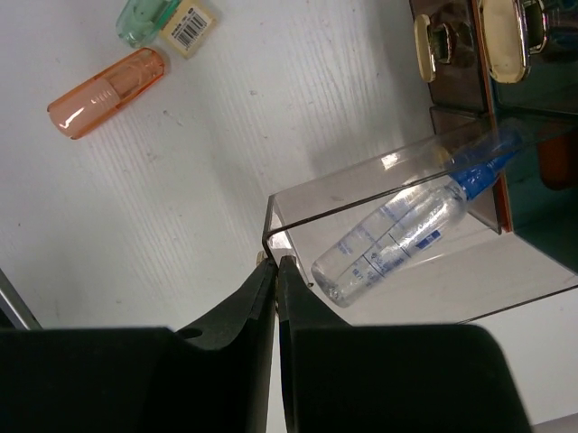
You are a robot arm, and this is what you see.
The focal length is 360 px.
Depth of the spot at pixel (187,54) from the viewer in m?
0.230 metres
what is distance of the spot at pixel (17,200) to the camera
Give it in m.
0.267 metres
What distance separates the spot at pixel (116,145) from the camera in m?
0.259 metres
Estimate how far from the lens the spot at pixel (14,188) is. Give it in m.
0.264 metres
the depth at the spot at pixel (157,349) in m?
0.033 metres
How much is the distance from the spot at pixel (187,54) to the spot at pixel (116,145) in m?
0.085 metres
Tell me how far into the scene the spot at pixel (438,109) sits, measured from the camera. Give it in m.
0.250 metres
What's the depth to the spot at pixel (302,300) in m?
0.096 metres
